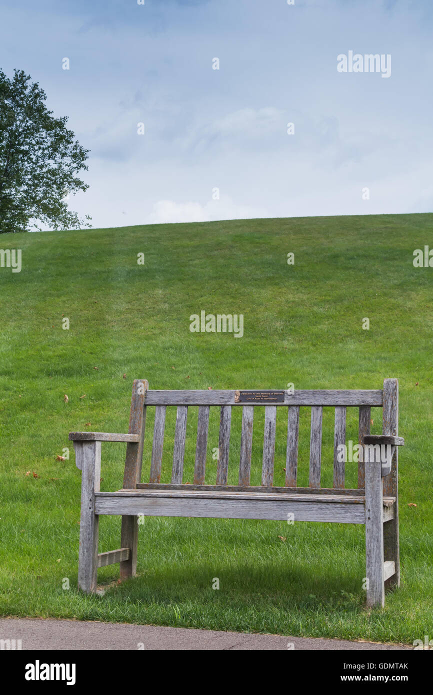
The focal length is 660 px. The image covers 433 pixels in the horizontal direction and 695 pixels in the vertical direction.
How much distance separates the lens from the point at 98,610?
155 inches

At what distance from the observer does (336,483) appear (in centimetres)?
467

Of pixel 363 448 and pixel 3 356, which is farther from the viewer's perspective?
pixel 3 356

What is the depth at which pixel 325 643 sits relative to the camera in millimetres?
3340

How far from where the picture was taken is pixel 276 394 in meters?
4.86

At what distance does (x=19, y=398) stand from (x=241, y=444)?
557cm

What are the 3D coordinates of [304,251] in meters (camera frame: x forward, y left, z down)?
(20.38, -2.71, -2.96)

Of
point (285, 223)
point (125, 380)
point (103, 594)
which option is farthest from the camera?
point (285, 223)

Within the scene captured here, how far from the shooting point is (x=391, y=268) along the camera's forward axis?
58.3 ft

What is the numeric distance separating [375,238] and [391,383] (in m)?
18.7

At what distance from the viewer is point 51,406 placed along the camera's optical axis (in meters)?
9.13

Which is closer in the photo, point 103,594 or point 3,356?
point 103,594

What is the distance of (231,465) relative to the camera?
280 inches

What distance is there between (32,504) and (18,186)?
111 feet

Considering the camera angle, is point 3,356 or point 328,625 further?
point 3,356

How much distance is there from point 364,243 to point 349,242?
48cm

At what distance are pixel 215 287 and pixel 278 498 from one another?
41.3ft

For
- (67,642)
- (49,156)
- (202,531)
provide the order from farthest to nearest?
(49,156), (202,531), (67,642)

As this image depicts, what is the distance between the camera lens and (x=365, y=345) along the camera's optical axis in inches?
456

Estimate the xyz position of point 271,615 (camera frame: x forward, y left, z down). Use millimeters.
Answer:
(3699, -310, 1506)

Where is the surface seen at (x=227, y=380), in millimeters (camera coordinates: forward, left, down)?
(9602, -157, 477)

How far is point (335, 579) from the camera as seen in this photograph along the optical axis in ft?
14.4

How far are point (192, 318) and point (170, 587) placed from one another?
9738 millimetres
